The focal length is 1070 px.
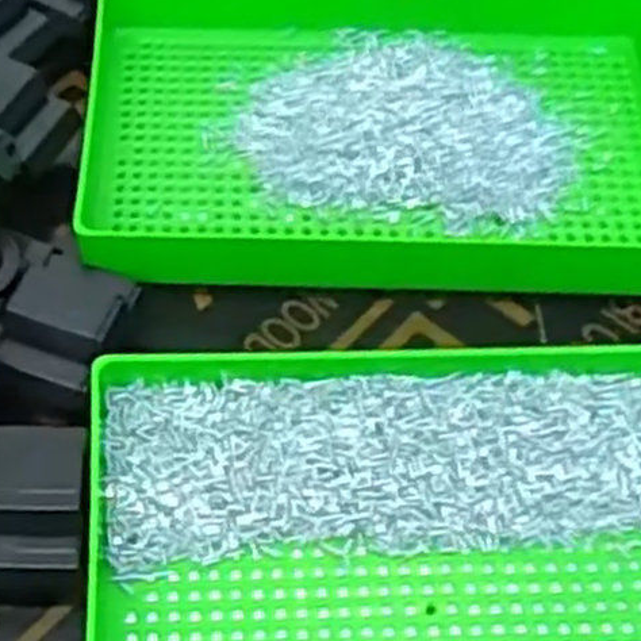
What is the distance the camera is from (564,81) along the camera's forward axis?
19.61 inches

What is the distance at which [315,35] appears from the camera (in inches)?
19.72

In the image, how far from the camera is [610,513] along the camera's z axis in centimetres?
37.5

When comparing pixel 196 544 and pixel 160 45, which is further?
pixel 160 45

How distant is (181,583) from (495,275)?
18.3 cm

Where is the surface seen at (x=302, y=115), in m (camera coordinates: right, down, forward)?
(-0.009, -0.085, 0.463)

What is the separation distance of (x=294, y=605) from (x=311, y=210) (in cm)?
16.6

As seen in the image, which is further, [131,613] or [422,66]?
[422,66]

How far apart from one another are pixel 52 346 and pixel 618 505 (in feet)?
0.662

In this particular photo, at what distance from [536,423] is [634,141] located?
0.531ft

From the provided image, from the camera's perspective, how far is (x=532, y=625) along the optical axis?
35.4 cm

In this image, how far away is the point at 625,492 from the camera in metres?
0.377

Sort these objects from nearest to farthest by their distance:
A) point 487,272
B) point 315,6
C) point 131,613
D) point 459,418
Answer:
point 131,613, point 459,418, point 487,272, point 315,6

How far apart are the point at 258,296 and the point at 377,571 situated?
13.0cm

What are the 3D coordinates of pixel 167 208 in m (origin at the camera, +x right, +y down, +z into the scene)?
(-0.063, -0.045, 0.441)

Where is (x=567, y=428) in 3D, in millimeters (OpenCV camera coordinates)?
(84, 38, 383)

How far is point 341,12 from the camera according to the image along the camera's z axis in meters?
0.507

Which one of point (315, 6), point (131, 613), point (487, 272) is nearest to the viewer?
point (131, 613)

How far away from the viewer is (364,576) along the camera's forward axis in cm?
35.7

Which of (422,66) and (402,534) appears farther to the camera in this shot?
(422,66)

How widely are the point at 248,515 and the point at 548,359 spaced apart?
12.2cm

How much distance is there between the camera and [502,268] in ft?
1.465

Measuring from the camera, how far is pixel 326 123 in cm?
45.8
